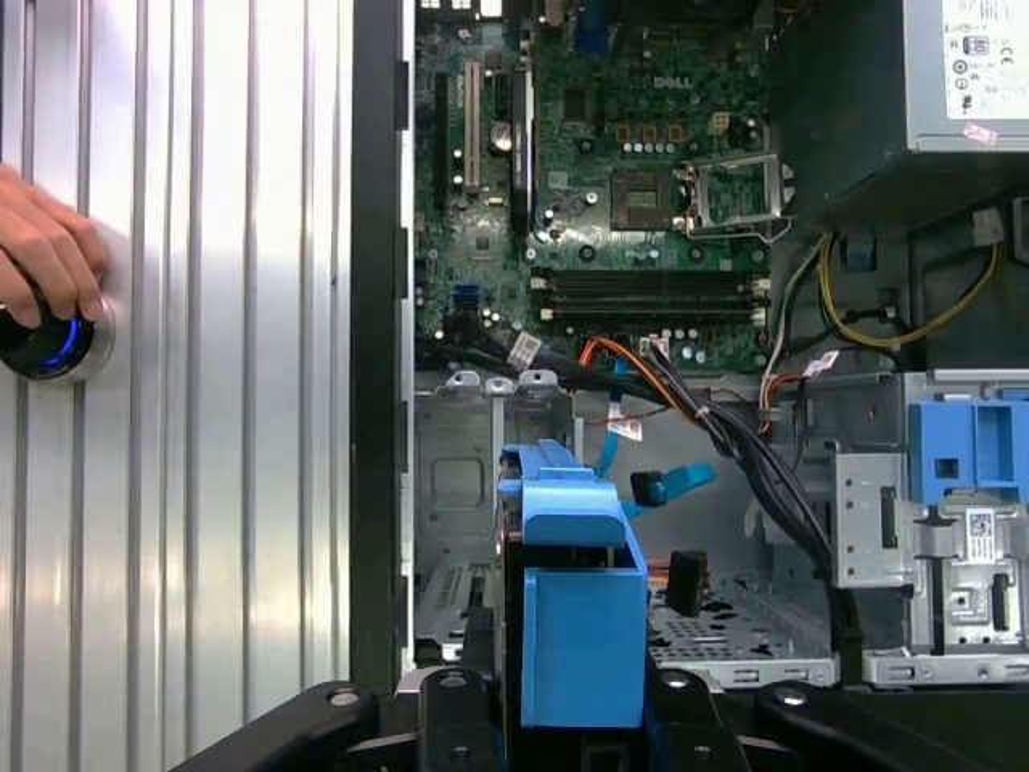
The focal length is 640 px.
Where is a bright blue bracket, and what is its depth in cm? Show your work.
Position in the image: (970, 443)
Opposite edges: (969, 401), (969, 488)
Size in pixels = 488 - 401 = 87 px
Actual size: about 3.9 cm
Depth = focal length * actual size / size in pixels = 640 * 3.9 / 87 = 28.7 cm
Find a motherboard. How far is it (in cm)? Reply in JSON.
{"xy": [598, 177], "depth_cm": 43.9}
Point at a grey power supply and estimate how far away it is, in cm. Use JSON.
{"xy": [902, 95], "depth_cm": 30.1}
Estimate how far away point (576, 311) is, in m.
0.415
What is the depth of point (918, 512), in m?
0.289
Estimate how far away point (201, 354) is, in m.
0.448
